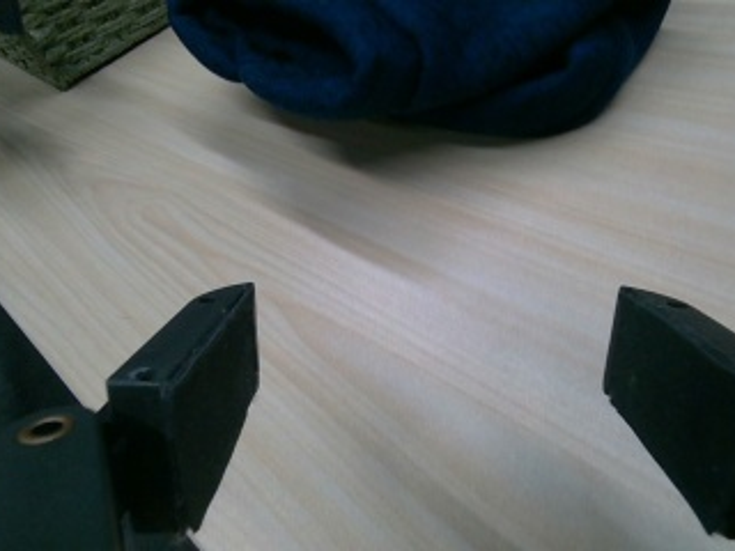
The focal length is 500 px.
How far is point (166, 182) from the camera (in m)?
0.248
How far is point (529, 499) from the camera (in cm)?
12.0
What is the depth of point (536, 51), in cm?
17.4
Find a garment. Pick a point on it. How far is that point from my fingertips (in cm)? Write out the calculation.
Where the fingertips would meet: at (422, 304), depth ≈ 11.2 cm
Garment: at (437, 56), depth ≈ 16.7 cm
Forward = object depth − fingertip depth = 16.7 − 11.2 = 5.5 cm
Right of the fingertips ≈ 1.0 cm
Down from the fingertips ≈ -8.0 cm
Distance = √(forward² + right² + down²) = √(5.5² + 1.0² + (-8.0)²) = 9.8 cm
